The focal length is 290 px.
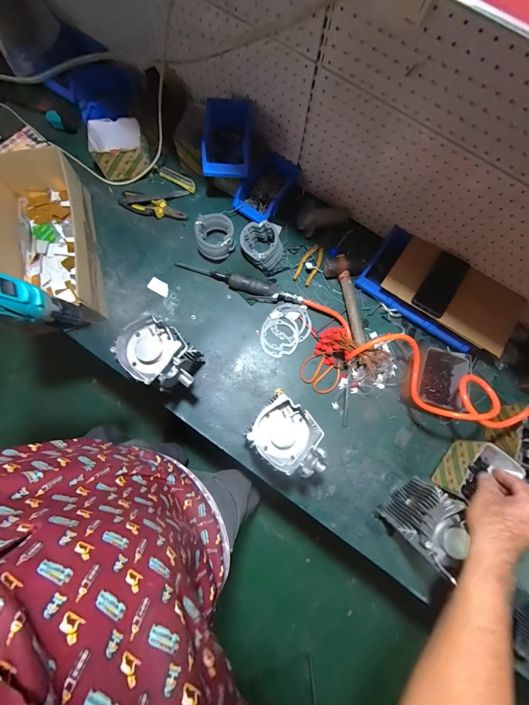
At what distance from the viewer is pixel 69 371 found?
1.360 metres

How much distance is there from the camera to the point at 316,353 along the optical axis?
0.762m

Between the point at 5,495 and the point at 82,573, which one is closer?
the point at 82,573

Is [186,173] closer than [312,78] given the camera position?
No

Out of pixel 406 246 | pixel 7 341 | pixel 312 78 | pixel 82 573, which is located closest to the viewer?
pixel 82 573

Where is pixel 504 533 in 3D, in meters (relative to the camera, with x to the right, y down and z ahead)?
(0.297, 0.225, 0.355)

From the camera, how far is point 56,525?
8.45 inches

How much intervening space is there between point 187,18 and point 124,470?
84.2 cm

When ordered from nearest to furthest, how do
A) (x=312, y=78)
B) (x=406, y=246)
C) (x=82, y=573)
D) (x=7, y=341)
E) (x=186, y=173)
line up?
(x=82, y=573), (x=312, y=78), (x=406, y=246), (x=186, y=173), (x=7, y=341)

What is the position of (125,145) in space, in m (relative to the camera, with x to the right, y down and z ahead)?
(-0.398, -0.593, 0.818)

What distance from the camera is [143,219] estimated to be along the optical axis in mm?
829

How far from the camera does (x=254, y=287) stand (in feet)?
2.511

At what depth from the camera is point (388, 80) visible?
53.3cm

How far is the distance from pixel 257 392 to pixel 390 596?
1229mm

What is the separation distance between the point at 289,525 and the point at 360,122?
1.479m

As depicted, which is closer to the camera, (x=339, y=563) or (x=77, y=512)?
(x=77, y=512)

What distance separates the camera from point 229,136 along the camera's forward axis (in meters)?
0.778

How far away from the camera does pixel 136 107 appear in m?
0.764

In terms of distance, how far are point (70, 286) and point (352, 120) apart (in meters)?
0.779

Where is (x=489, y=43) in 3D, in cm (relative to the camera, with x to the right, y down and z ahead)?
(33.5, -46.0, 42.6)

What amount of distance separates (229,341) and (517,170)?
68.0cm

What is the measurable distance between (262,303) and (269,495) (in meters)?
0.976

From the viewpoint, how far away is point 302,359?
0.763 metres
